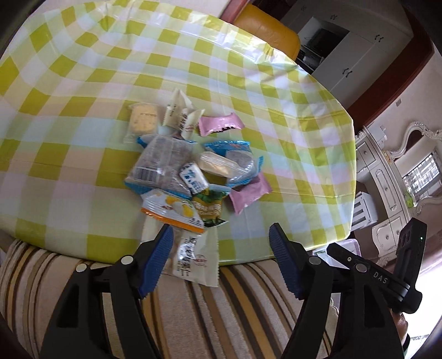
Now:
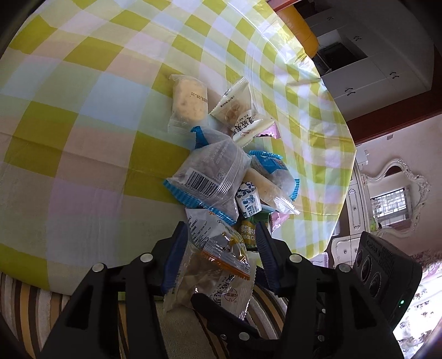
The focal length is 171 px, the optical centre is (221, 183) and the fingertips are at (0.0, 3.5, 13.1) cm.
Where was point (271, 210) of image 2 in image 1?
[227, 189]
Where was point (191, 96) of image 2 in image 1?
[141, 115]
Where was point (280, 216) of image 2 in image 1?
[244, 196]
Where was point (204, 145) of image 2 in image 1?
[145, 146]
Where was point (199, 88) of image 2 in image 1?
[147, 108]
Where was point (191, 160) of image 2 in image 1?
[139, 159]
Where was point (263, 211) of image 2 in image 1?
[215, 190]
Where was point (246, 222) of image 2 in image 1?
[197, 199]
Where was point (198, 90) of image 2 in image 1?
[147, 110]
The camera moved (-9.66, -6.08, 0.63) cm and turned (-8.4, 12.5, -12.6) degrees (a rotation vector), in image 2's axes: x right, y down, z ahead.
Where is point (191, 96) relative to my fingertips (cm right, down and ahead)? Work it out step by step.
Same point in image 1: (141, 115)
Lens distortion: too large to triangulate
Depth ≈ 15.8 cm
Right of the camera ≈ -3.1 cm
Down from the camera ≈ -9.1 cm
From the fingertips = (right, down, depth) - fingertips = (-3.1, -9.1, 15.8) - (0.0, 3.5, 13.1) = (-3.1, -12.6, 2.7) cm
Would the fingertips close on that exact spot? no
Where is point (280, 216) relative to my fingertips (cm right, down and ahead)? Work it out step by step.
Same point in image 1: (244, 196)
Lens distortion: small
Corrected for the turn = (244, 196) rotated by (8.4, -12.5, 12.6) degrees = (206, 172)
Disparity in x = 206 - 280 = -74 px
Pixels from centre = 206 - 221 = -15 px
Depth = (focal length * move right - pixels from centre * move ahead) / disparity = (171 * (-9.66) - (-15) * 0.63) / (-74) = (-1651.86 - (-9.45)) / (-74) = -1642.41 / (-74) = 22.2 cm
Right of the camera ≈ 8.1 cm
Down from the camera ≈ 4.5 cm
From the fingertips = (right, down, depth) - fingertips = (8.1, 4.5, 22.2) - (0.0, 3.5, 13.1) = (8.1, 1.0, 9.1) cm
Would the fingertips close on that exact spot? no
